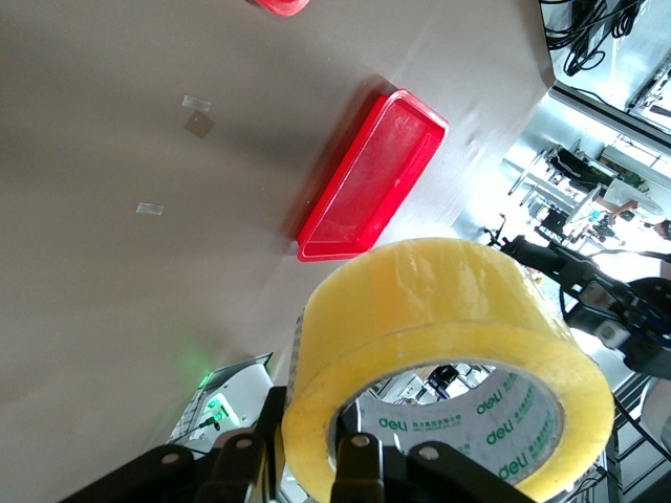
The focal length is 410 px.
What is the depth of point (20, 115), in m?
0.32
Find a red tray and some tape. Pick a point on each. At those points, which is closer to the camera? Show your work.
Red tray: pixel (399, 138), depth ≈ 77.0 cm
Tape: pixel (420, 303), depth ≈ 11.8 cm
Depths: 11.8 < 77.0
Answer: tape
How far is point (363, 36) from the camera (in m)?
0.53
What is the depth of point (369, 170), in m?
0.76
